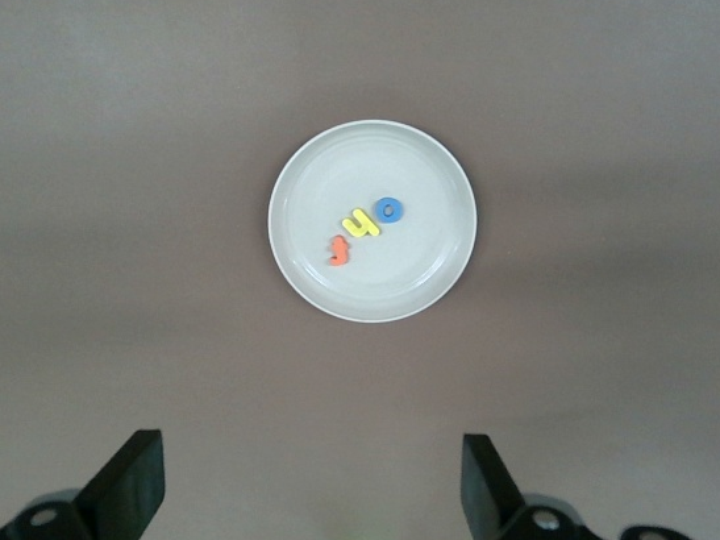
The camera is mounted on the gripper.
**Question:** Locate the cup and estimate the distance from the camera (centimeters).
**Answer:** no cup in view

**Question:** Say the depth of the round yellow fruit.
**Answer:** not found

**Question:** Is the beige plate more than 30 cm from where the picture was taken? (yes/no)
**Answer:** yes

